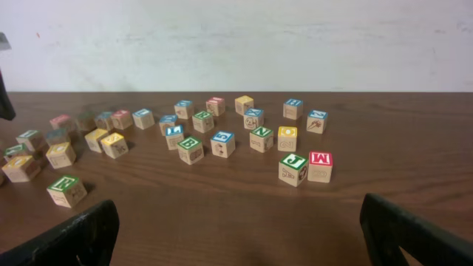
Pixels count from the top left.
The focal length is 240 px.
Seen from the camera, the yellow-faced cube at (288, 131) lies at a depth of thirty-nine centimetres.
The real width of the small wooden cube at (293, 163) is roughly four centimetres.
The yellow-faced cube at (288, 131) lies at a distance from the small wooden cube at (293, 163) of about eight centimetres.
